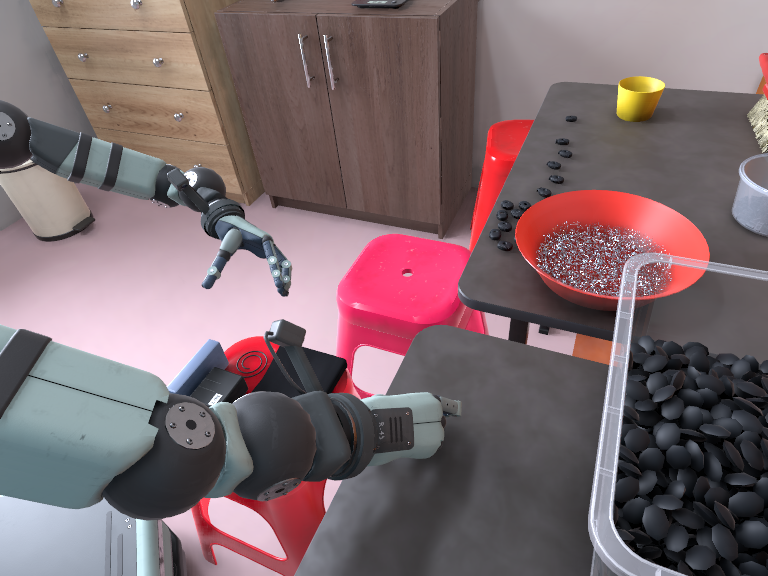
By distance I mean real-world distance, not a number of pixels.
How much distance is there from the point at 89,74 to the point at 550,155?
2.064 meters

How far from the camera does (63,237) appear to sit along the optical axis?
2.202 m

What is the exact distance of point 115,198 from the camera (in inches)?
95.99

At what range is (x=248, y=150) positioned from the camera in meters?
2.191

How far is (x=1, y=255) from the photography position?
2159mm

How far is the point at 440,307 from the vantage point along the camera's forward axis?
1.049 m

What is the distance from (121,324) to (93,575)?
102.0 cm

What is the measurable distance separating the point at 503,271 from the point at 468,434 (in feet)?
0.841

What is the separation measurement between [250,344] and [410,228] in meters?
1.142

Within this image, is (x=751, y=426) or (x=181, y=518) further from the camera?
(x=181, y=518)

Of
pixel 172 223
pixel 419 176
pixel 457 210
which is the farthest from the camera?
pixel 172 223

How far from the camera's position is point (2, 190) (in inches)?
89.65

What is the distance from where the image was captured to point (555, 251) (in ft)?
2.288

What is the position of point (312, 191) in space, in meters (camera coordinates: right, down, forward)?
(-0.293, -0.396, 2.058)

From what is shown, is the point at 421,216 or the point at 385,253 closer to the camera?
the point at 385,253

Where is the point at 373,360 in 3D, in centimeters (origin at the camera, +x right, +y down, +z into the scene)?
(-3.2, 22.4, 155.2)

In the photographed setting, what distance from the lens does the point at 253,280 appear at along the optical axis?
6.194ft

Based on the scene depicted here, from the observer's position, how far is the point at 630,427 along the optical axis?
15.93 inches

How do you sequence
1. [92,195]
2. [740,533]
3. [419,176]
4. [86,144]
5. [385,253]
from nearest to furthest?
[740,533]
[86,144]
[385,253]
[419,176]
[92,195]

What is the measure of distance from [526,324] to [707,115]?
62.5 centimetres

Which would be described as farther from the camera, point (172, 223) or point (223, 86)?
point (172, 223)

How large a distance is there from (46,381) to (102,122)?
8.036 feet

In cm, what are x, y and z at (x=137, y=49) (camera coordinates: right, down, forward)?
(-94.1, -91.0, 191.7)
